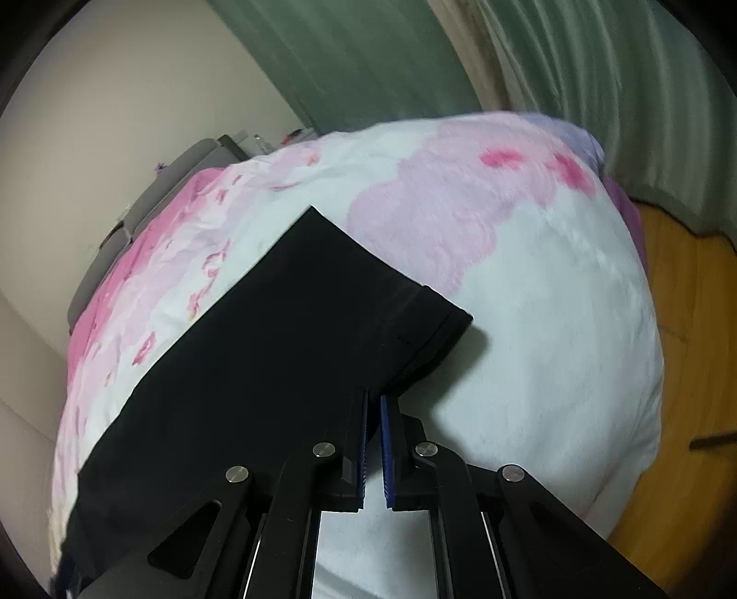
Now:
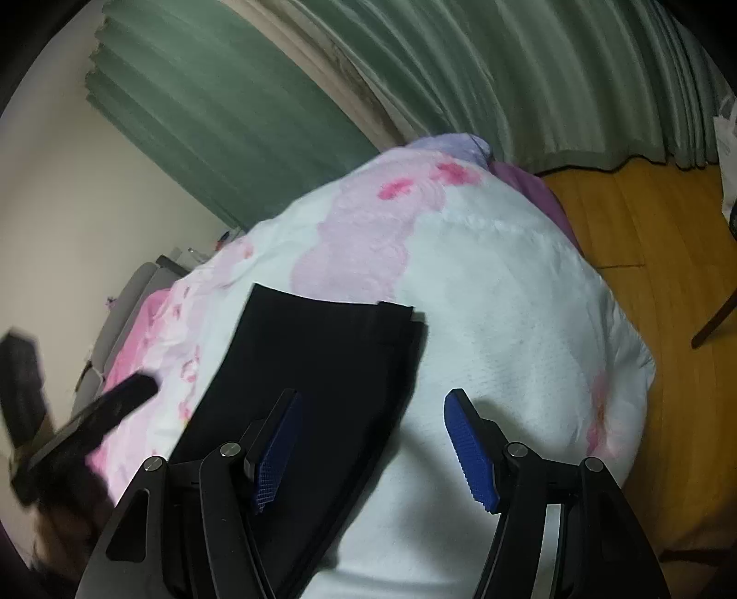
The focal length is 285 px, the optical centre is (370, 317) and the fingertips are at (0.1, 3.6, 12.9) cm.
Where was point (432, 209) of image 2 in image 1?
[537, 202]
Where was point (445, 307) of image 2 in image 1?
[513, 325]
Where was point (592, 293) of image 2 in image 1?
[652, 377]
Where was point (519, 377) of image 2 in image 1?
[552, 444]
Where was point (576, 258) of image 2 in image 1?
[654, 332]
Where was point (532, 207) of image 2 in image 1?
[634, 250]
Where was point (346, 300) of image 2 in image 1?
[402, 266]
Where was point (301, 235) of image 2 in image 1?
[377, 164]
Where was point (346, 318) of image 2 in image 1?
[391, 289]
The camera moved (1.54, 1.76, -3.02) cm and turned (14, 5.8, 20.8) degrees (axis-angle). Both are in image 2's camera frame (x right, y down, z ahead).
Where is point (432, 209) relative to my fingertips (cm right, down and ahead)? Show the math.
Same point in image 1: (537, 202)
Lens distortion: too large to triangulate
Depth ≈ 19.5 cm
Right of the camera ≈ 4.6 cm
Down from the camera ≈ -7.9 cm
From the fingertips = (right, down, depth) - fingertips = (4.6, -7.9, 19.5) - (0.1, 3.6, 12.9) = (4.5, -11.5, 6.6) cm
Is that point where the fingertips would close? no
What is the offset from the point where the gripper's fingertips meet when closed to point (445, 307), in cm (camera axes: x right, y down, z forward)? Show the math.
Same point in image 1: (513, 325)
Lens distortion: too large to triangulate
Depth ≈ 15.8 cm
Right of the camera = (x - centre x) · depth / focal length = (445 - 370) · 15.8 / 285 = 4.2 cm
Down from the camera = (y - centre y) · depth / focal length = (307 - 317) · 15.8 / 285 = -0.6 cm
From the fingertips = (right, down, depth) - fingertips = (4.2, -0.6, 15.8) - (0.1, 3.6, 12.9) = (4.1, -4.2, 2.9) cm
Is that point where the fingertips would close? no
